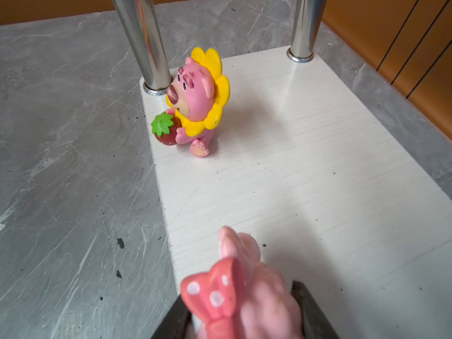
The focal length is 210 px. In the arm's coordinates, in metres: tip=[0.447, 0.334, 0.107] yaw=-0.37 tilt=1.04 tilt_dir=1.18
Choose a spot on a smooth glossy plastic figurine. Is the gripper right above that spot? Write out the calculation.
Smooth glossy plastic figurine: at (199, 87)
Spot straight below the gripper: (242, 292)
Error right in the image: about -0.028 m
Error up in the image: about 0.104 m
Image right, in the arm's axes = (cos(yaw), sin(yaw)) = (cos(-0.37), sin(-0.37)) = (0.932, -0.362)
Image up, in the arm's axes = (-sin(yaw), cos(yaw)) = (0.362, 0.932)
Move = error right * image right + error up * image up = -0.028 * (0.932, -0.362) + 0.104 * (0.362, 0.932) = (0.012, 0.107) m
Target = tip + move = (0.447, 0.334) + (0.012, 0.107) = (0.459, 0.441) m
Length of the move = sqrt(0.012^2 + 0.107^2) = 0.108 m
Lined up (within 0.02 m)? 0.108 >= 0.02, so no
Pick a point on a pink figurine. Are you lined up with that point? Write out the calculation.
Pink figurine: at (247, 315)
Spot straight below the gripper: (242, 292)
Error right in the image: about 0.000 m
Error up in the image: about -0.008 m
Image right, in the arm's axes = (cos(yaw), sin(yaw)) = (cos(-0.37), sin(-0.37)) = (0.932, -0.362)
Image up, in the arm's axes = (-sin(yaw), cos(yaw)) = (0.362, 0.932)
Move = error right * image right + error up * image up = 0.000 * (0.932, -0.362) + (-0.008) * (0.362, 0.932) = (-0.003, -0.007) m
Target = tip + move = (0.447, 0.334) + (-0.003, -0.007) = (0.444, 0.327) m
Length of the move = sqrt((-0.003)^2 + (-0.007)^2) = 0.008 m
Lined up (within 0.02 m)? 0.008 < 0.02, so yes
